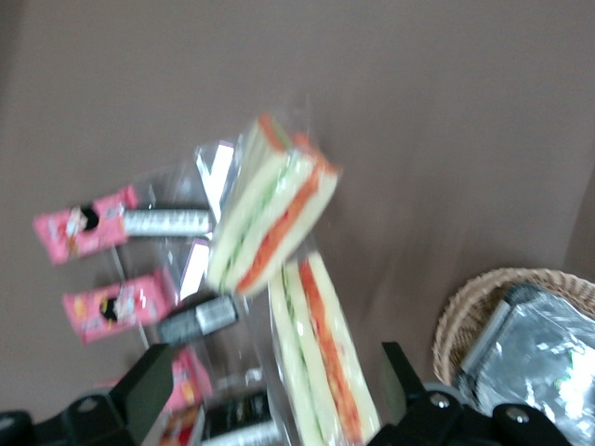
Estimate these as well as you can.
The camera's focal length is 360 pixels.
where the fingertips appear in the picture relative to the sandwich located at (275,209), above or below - Below
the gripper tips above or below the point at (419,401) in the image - Above
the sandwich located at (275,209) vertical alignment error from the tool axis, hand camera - Up: 0.052 m
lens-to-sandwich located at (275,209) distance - 0.228 m
